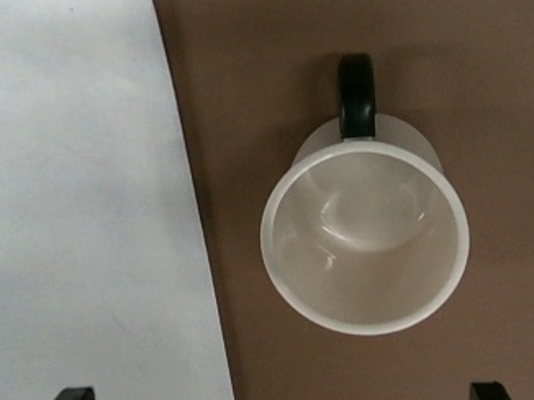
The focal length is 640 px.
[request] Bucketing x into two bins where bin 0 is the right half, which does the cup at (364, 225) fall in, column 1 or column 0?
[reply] Column 0.
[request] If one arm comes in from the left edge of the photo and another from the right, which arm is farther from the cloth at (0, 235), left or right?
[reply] Right.
